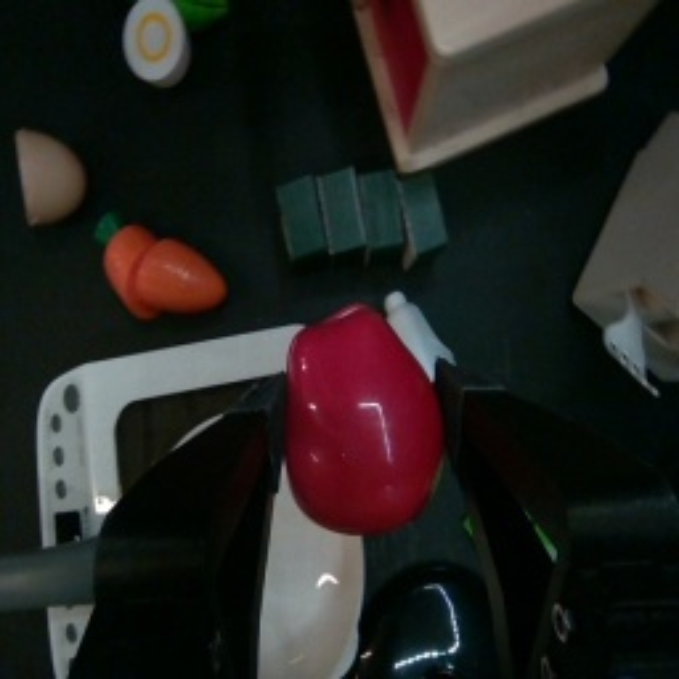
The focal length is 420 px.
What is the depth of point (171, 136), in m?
0.284
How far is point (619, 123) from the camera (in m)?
0.290
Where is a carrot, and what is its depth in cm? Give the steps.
Pixel: (152, 277)
Opposite edges: (105, 258), (218, 303)
Size in the image = √((218 − 105)² + (303 − 258)²) = 122 px
True size ≈ 7.0 cm
Distance from the camera = focal length × true size / size in the image = 420 × 7.0 / 122 = 24.1 cm
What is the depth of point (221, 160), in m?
0.283
